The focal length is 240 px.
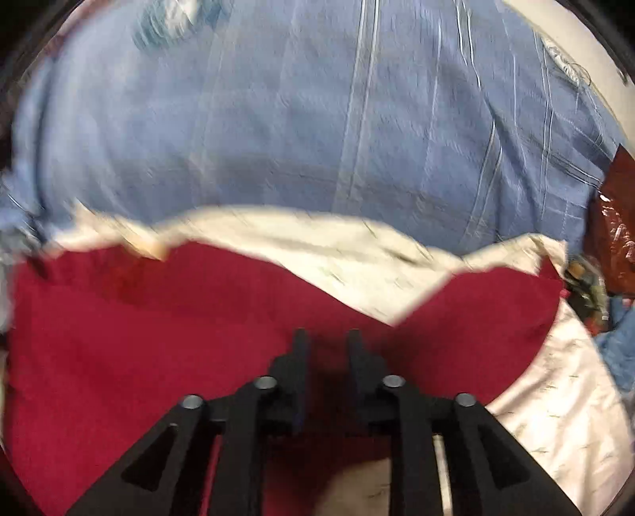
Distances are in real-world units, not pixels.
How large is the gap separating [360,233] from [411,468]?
0.785 feet

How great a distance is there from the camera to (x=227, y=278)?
209mm

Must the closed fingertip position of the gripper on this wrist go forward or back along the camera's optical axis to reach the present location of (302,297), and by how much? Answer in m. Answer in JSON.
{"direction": "forward", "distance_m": 0.077}

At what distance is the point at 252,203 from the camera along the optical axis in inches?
9.84

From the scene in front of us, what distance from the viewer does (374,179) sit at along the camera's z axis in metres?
0.237

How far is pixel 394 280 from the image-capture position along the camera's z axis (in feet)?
0.798

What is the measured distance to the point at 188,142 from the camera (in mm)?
214

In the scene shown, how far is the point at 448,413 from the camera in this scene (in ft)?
0.212

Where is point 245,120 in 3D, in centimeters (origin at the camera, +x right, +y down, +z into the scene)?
(-8.0, -15.7, 21.0)

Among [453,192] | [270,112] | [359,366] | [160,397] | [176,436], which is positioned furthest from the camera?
[453,192]

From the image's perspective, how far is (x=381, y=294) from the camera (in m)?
0.229

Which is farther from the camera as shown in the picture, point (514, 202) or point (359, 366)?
point (514, 202)

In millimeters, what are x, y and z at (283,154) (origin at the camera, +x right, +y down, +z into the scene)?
(-39, -120, 227)

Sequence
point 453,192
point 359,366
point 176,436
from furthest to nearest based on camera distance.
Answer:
1. point 453,192
2. point 359,366
3. point 176,436

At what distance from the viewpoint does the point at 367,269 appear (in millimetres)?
251

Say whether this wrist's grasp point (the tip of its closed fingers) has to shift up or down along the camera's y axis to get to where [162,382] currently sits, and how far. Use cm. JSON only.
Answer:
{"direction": "down", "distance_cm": 3.4}

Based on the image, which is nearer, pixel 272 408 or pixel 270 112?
pixel 272 408

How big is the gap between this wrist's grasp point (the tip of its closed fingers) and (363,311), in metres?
0.091

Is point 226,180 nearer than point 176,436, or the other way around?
point 176,436

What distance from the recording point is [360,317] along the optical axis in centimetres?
20.4

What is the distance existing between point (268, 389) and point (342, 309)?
0.138m

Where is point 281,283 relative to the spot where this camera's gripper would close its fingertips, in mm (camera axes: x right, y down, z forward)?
(-37, -26, 82)

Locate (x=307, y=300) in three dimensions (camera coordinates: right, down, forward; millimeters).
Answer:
(-12, 24, 204)

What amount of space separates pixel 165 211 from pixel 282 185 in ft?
0.511

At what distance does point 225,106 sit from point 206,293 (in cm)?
19.6

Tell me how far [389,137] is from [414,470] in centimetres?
26.0

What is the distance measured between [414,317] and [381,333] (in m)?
0.030
